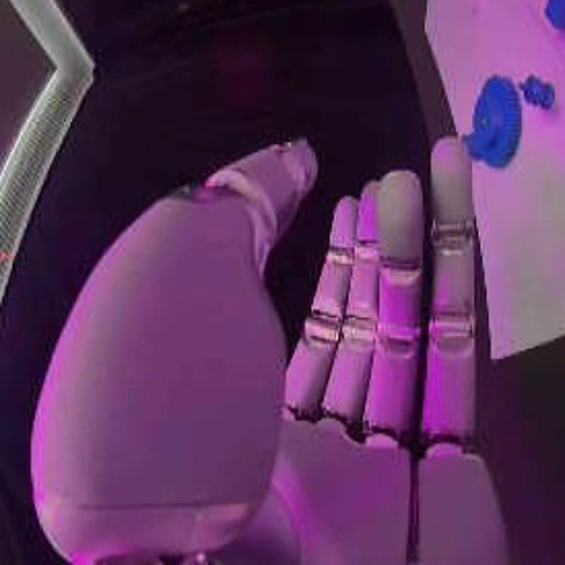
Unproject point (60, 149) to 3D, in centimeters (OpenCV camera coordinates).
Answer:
(-127.1, -59.9, 120.7)

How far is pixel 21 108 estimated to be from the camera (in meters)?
0.944

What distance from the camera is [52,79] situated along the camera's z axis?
1.102 m

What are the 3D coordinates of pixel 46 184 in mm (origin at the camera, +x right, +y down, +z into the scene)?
(-1275, -408, 1130)

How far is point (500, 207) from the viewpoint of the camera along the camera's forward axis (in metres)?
0.201

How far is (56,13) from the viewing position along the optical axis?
1027 mm

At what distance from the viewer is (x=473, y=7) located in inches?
7.16

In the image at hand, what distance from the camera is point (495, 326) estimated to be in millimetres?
212

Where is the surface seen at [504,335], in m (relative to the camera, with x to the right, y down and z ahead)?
(0.192, 0.039, 0.199)

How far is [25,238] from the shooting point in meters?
1.023

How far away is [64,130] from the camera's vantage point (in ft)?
4.034

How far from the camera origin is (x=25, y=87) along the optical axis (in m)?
0.944
